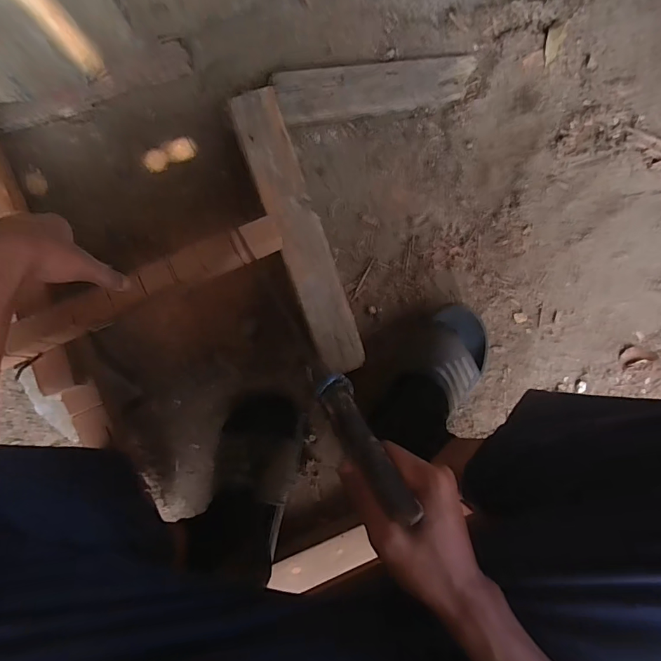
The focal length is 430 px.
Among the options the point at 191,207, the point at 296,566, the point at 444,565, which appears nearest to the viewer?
the point at 444,565

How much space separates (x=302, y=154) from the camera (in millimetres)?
617

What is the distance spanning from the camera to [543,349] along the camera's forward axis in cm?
63.6

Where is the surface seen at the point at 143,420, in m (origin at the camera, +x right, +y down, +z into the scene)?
(-0.247, 0.119, 0.570)

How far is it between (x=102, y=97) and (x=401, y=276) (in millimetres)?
482

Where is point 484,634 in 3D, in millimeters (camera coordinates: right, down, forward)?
(96, 190, 269)

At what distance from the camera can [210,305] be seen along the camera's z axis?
575 millimetres

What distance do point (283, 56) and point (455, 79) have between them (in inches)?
9.91

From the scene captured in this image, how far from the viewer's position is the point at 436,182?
25.02 inches

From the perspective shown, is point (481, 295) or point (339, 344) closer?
point (339, 344)

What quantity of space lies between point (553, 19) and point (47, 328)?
80.8 centimetres

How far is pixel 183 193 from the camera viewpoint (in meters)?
0.613

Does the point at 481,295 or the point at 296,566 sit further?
the point at 481,295

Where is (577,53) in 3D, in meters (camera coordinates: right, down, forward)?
(0.369, -0.415, 0.646)

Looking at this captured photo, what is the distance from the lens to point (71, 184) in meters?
0.572

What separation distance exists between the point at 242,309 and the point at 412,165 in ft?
1.073

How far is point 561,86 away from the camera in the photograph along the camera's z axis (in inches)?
26.01

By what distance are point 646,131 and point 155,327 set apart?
780 mm

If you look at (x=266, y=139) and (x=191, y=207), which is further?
(x=191, y=207)

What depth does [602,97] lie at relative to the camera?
657 millimetres

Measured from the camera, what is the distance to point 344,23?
627 millimetres

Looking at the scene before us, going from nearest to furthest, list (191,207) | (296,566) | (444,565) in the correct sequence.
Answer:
(444,565) → (296,566) → (191,207)

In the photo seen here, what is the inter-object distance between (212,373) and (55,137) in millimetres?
375
